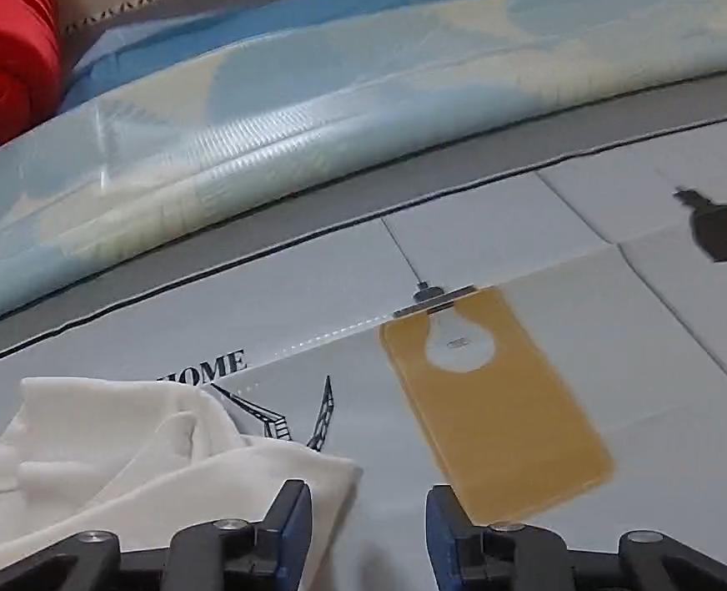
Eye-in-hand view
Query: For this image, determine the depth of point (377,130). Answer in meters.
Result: The camera is 0.391 m from point (377,130).
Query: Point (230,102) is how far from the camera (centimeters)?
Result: 49.6 cm from the camera.
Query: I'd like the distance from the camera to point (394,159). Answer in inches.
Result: Its depth is about 15.3 in.
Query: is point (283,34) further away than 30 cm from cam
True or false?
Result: True
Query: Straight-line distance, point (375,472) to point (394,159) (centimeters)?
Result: About 22.4 cm.
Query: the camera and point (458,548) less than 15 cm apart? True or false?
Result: True
